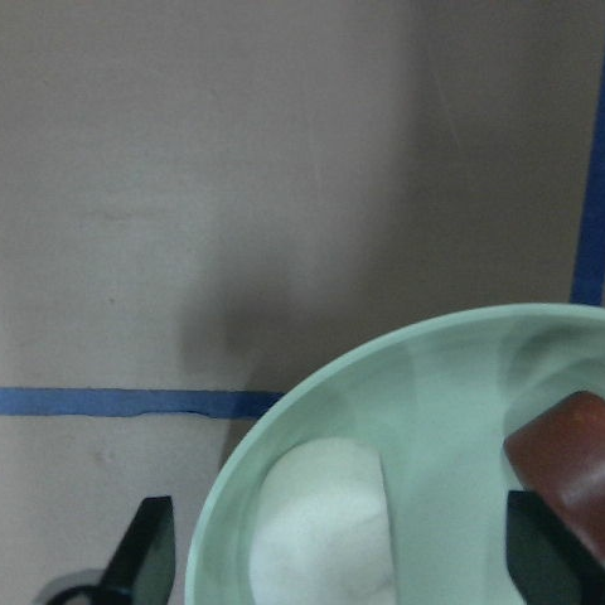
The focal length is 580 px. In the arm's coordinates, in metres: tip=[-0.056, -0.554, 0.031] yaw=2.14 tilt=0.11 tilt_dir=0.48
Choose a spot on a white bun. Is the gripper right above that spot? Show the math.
White bun: at (319, 530)
Going straight down, the gripper lands at: (336, 514)
Error right in the image ≈ -0.005 m
Error up in the image ≈ -0.002 m
Image right, in the arm's axes = (cos(yaw), sin(yaw)) = (cos(2.14), sin(2.14)) = (-0.539, 0.842)
Image up, in the arm's axes = (-sin(yaw), cos(yaw)) = (-0.842, -0.539)
Move = error right · image right + error up · image up = -0.005 · (-0.539, 0.842) + (-0.002) · (-0.842, -0.539) = (0.004, -0.003) m
Goal = tip + move = (-0.056, -0.554) + (0.004, -0.003) = (-0.052, -0.557) m
Distance to move = √(0.004² + (-0.003)²) = 0.005 m
Lined up (within 0.02 m)? 0.005 < 0.02, so yes
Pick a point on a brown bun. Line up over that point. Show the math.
Brown bun: at (596, 473)
Going straight down, the gripper lands at: (336, 514)
Error right in the image ≈ 0.071 m
Error up in the image ≈ 0.009 m
Image right, in the arm's axes = (cos(yaw), sin(yaw)) = (cos(2.14), sin(2.14)) = (-0.539, 0.842)
Image up, in the arm's axes = (-sin(yaw), cos(yaw)) = (-0.842, -0.539)
Move = error right · image right + error up · image up = 0.071 · (-0.539, 0.842) + 0.009 · (-0.842, -0.539) = (-0.046, 0.055) m
Goal = tip + move = (-0.056, -0.554) + (-0.046, 0.055) = (-0.102, -0.499) m
Distance to move = √((-0.046)² + 0.055²) = 0.072 m
Lined up before the move (within 0.02 m)? 0.072 ≥ 0.02, so no
